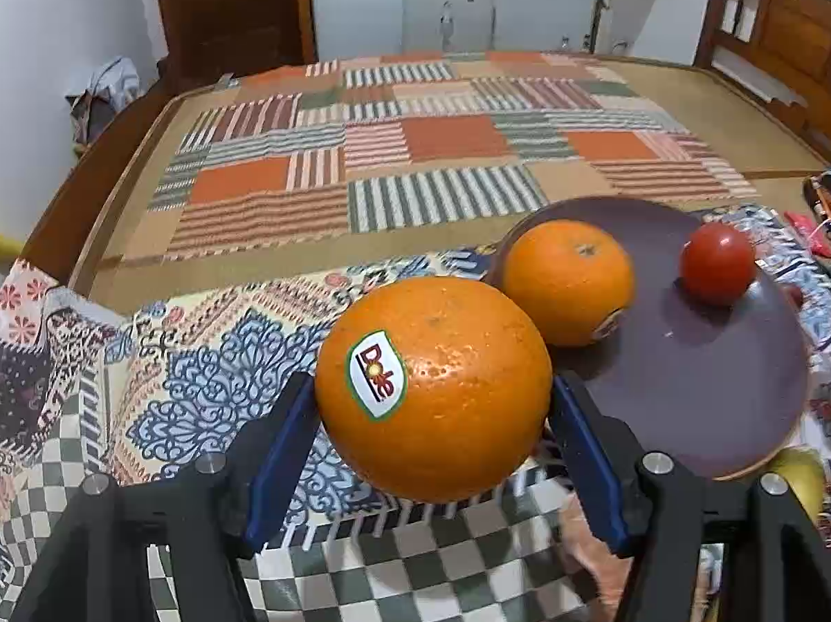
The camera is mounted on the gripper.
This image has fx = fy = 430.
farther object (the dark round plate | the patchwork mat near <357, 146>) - the patchwork mat
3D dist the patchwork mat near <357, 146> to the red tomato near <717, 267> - 25in
